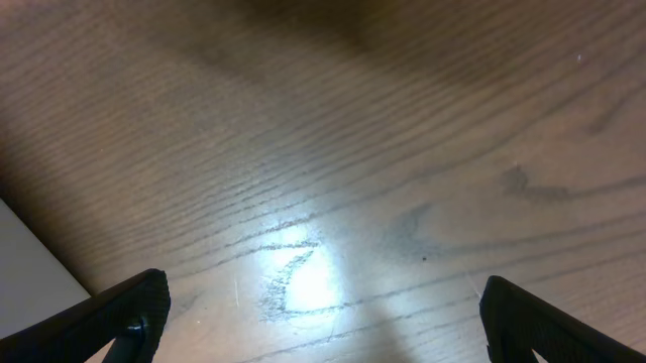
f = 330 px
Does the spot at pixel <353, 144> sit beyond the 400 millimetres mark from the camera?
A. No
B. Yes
A.
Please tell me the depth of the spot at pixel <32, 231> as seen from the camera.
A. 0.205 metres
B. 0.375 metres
A.
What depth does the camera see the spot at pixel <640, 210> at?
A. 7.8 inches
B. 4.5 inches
A.
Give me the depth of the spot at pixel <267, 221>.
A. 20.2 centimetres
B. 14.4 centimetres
A.
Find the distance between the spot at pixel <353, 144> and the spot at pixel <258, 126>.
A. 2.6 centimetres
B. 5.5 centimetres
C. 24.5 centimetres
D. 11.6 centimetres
B.
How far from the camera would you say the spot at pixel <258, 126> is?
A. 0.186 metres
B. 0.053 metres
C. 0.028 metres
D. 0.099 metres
A.
